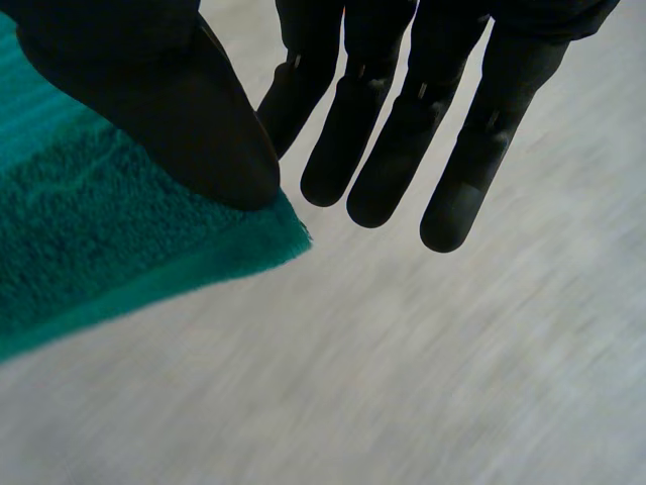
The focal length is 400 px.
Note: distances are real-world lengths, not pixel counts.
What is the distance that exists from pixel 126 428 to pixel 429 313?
400 mm

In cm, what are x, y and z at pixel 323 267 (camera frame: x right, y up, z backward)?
(0.5, -3.7, -52.8)

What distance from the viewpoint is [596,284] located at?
22.94 inches

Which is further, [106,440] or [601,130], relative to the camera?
[601,130]

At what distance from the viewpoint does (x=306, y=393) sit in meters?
0.497

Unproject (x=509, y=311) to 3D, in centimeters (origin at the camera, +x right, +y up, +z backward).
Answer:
(26.7, -10.2, -55.7)

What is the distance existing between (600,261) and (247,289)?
520 millimetres

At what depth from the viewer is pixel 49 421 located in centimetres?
44.2

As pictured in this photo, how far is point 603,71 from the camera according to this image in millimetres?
654

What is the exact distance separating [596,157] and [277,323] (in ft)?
1.833

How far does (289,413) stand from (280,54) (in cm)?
50.0

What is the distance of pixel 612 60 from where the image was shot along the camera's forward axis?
661 mm

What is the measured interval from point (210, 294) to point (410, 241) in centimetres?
27.6

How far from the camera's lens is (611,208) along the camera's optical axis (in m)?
0.611

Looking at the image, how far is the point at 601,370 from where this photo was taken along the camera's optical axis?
1.831 feet

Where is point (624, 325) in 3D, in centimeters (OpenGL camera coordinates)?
(44.5, -12.7, -57.5)

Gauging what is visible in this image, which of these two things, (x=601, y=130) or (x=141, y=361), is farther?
(x=601, y=130)

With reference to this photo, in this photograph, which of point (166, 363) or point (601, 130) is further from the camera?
point (601, 130)

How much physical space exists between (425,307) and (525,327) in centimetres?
15.0

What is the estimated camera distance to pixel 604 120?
0.638 metres

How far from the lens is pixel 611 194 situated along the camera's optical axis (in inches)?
24.23
